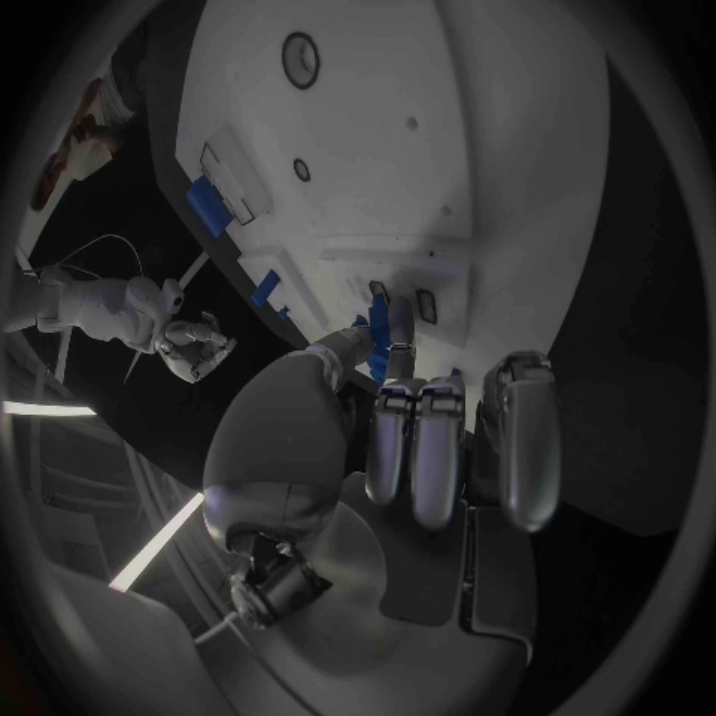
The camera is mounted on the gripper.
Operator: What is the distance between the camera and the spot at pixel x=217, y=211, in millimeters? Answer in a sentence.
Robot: From the viewpoint of this photo, the spot at pixel x=217, y=211 is 174 millimeters away.
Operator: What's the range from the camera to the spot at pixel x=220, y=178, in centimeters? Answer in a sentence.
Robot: Relative to the camera, the spot at pixel x=220, y=178 sits at a depth of 12.3 centimeters.
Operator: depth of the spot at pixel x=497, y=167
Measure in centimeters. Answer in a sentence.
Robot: The distance from the camera to the spot at pixel x=497, y=167 is 5.1 centimeters.
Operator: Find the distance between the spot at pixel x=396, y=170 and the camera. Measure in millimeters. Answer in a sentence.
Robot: From the lens, the spot at pixel x=396, y=170 is about 70 millimeters away.
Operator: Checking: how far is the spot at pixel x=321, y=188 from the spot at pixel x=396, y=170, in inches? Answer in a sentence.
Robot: In the real scene, the spot at pixel x=321, y=188 and the spot at pixel x=396, y=170 are separated by 2.0 inches, point to point.
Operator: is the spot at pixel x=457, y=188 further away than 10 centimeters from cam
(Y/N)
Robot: N
